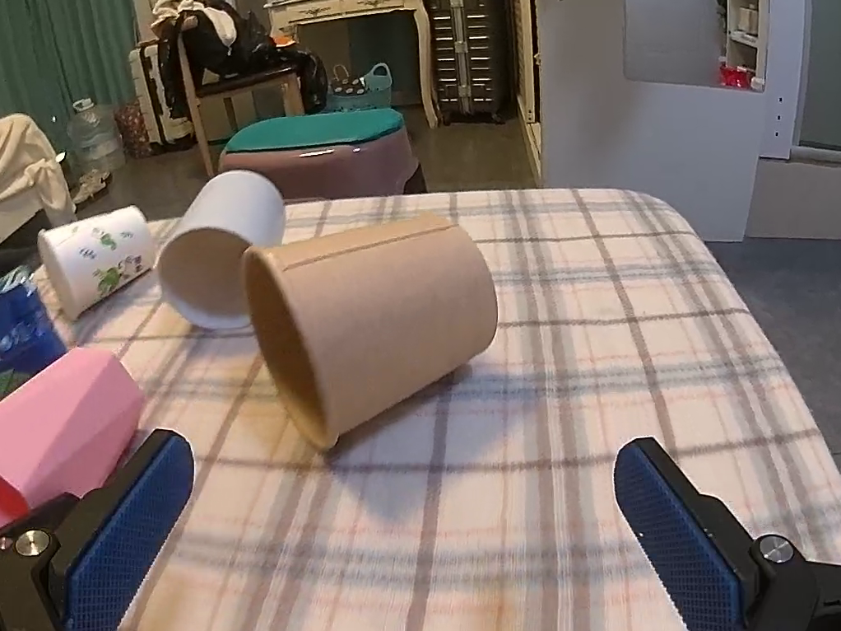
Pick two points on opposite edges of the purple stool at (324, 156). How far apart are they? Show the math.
True size ~ 32.0 cm
Endpoints: (218, 166), (412, 148)
Size in the image = sqrt((412 - 218)**2 + (166 - 148)**2) = 195 px
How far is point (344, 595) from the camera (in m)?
0.154
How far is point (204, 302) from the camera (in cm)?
29.4
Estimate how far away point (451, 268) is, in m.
0.204
